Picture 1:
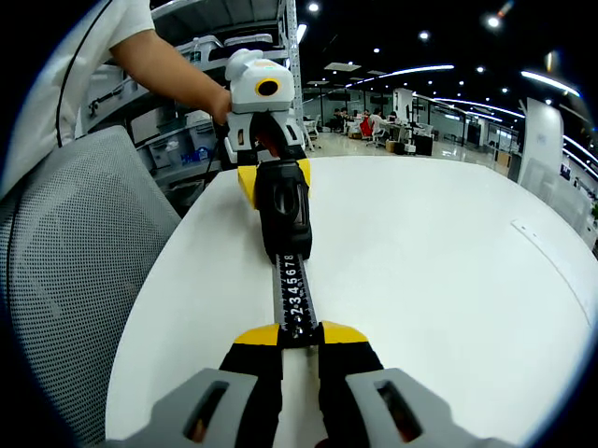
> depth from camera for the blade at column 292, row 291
143 millimeters.
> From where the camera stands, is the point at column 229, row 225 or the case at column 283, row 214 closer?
The case at column 283, row 214.
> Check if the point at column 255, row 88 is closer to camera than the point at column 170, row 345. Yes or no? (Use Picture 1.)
No.
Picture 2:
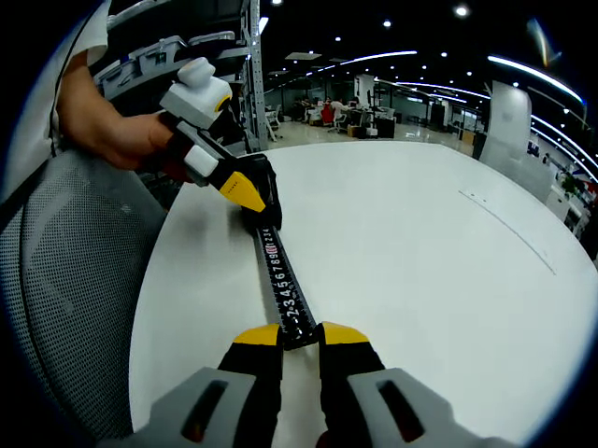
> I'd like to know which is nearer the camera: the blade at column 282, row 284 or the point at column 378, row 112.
The blade at column 282, row 284.
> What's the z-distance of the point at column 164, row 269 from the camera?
192 millimeters.
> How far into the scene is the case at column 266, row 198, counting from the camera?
222 millimeters.
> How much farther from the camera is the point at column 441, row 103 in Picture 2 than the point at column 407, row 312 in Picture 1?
4102 millimeters.
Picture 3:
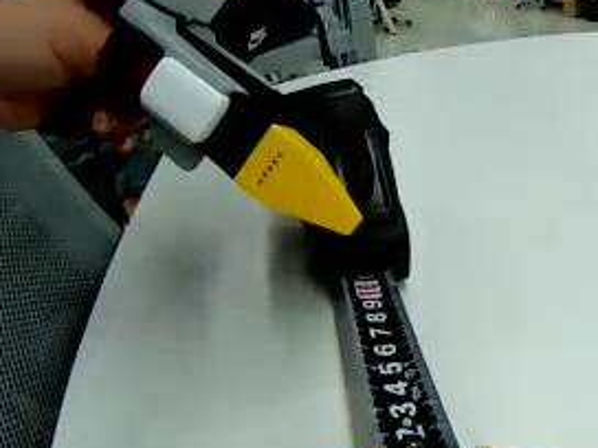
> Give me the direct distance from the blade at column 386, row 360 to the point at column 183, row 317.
126 millimeters.
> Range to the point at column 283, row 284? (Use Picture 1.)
151 millimeters.
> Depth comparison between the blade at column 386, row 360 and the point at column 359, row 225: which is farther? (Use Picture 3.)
The point at column 359, row 225.
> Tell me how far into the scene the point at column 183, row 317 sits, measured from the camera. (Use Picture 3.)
239 millimeters.
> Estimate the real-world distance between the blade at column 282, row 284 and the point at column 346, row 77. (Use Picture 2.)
6939 millimeters.
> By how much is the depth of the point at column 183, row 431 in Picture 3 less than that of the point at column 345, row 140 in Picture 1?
4550 millimeters.
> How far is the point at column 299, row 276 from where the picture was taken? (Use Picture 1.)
157 millimeters.
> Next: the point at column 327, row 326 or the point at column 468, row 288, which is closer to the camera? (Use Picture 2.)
The point at column 327, row 326.
